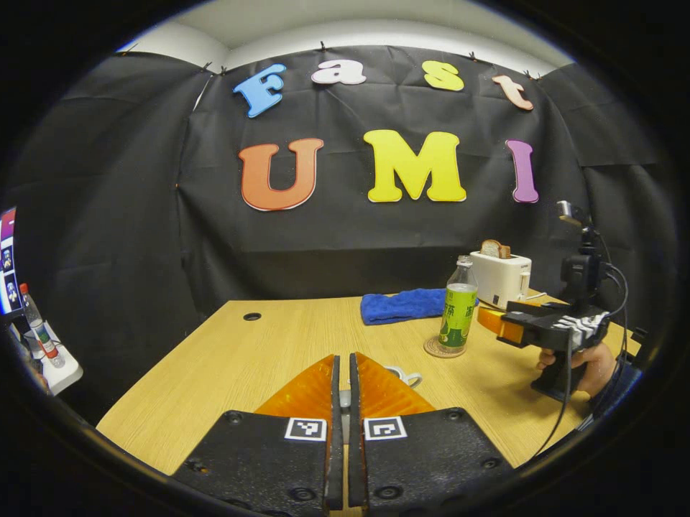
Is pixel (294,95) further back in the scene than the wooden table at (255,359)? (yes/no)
yes
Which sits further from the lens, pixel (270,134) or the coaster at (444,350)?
pixel (270,134)
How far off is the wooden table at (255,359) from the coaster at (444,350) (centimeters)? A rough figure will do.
~36cm
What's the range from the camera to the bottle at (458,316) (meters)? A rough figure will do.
~0.34m
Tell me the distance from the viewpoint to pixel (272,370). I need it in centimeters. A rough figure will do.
~34cm
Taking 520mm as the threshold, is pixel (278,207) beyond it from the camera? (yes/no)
yes
